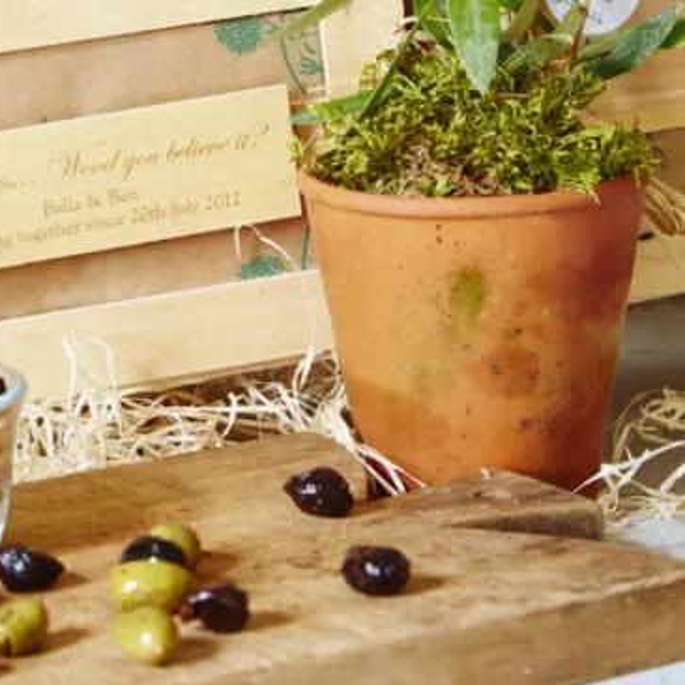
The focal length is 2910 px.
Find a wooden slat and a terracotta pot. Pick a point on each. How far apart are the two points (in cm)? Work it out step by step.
Wooden slat: at (47, 0), depth ≈ 113.8 cm
Terracotta pot: at (480, 322), depth ≈ 107.0 cm
Difference in the image plane ≈ 20.2 cm
Depth difference = 113.8 - 107.0 = 6.8 cm
Straight-line distance = sqrt(difference in the image plane^2 + depth difference^2) = sqrt(20.2^2 + 6.8^2) = 21.3 cm
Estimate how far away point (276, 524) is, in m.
1.036
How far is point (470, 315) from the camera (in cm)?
107.0
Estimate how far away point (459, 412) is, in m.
1.081
